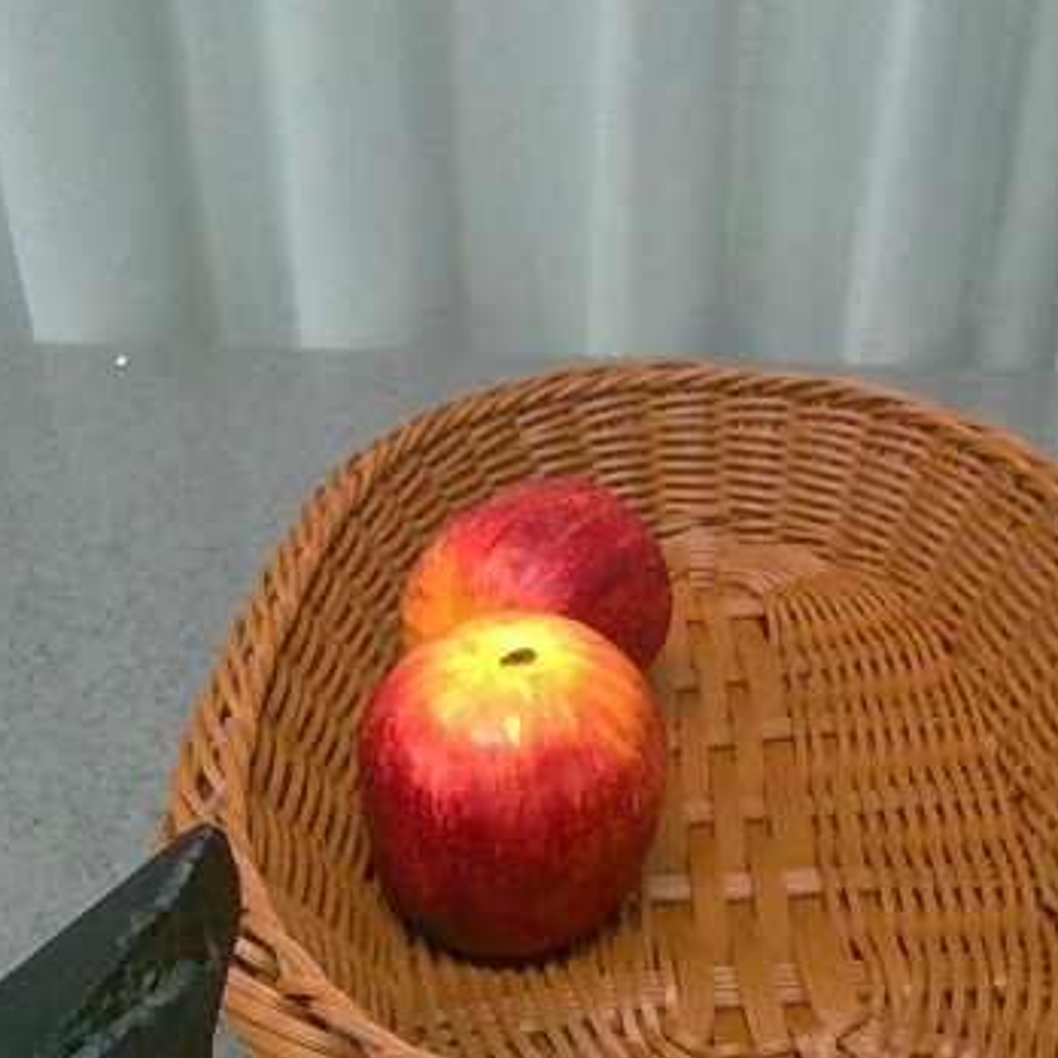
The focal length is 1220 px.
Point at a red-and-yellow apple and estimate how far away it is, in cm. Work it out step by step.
Pixel: (512, 737)
Edges: (513, 615), (513, 956)
Apparent span = 956 - 615 = 341 px
Physical span ~ 7.2 cm
Depth = focal length * physical span / apparent span = 1220 * 7.2 / 341 = 25.8 cm
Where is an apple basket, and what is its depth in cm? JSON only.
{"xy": [904, 1013], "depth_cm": 25.5}
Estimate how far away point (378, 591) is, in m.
0.35
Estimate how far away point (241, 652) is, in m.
0.28
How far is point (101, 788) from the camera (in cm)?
33.1
